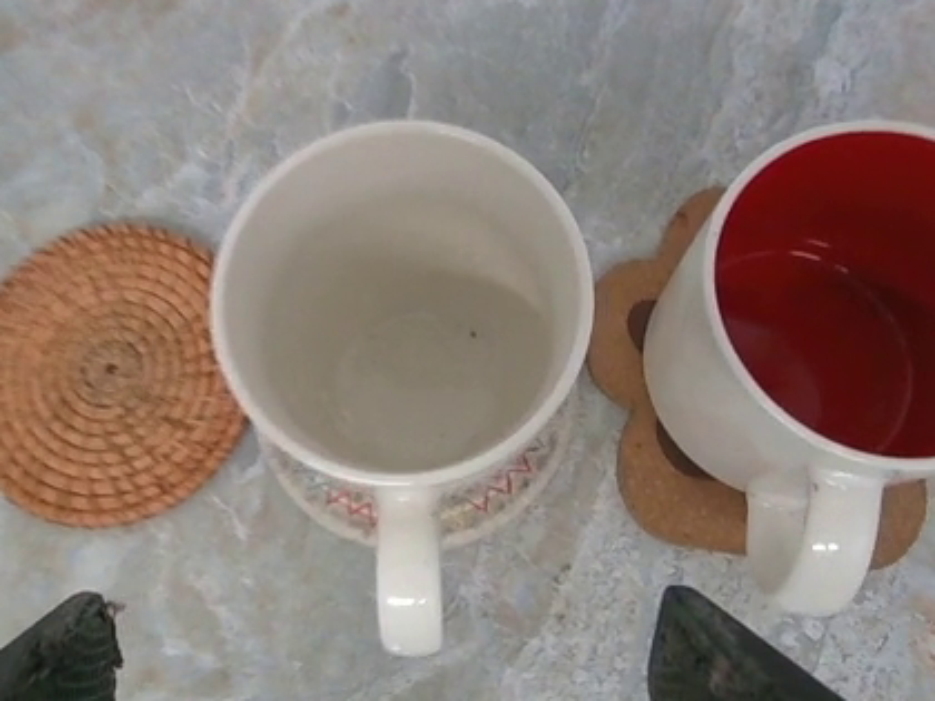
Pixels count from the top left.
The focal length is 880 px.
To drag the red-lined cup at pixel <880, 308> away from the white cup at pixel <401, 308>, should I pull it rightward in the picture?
yes
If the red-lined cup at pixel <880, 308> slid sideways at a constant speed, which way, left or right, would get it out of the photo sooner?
right
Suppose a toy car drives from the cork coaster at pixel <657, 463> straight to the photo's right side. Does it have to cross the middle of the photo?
no
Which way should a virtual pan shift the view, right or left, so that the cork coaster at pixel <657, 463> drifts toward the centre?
right
